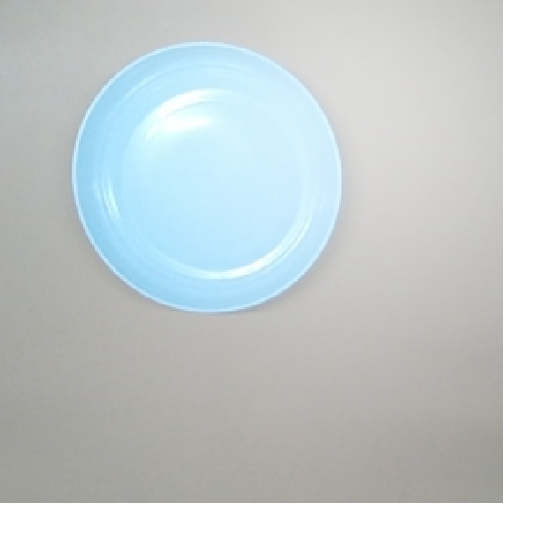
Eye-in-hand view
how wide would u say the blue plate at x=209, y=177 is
8.0 in
